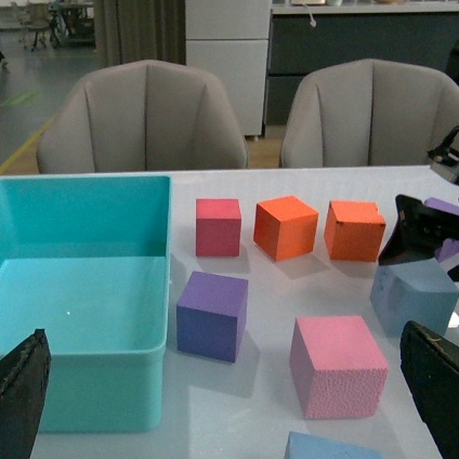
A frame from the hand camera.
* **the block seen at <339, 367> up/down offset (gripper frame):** Down: 0.187 metres.
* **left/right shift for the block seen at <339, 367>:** Right: 0.120 metres.
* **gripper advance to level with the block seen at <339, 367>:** 0.161 metres.
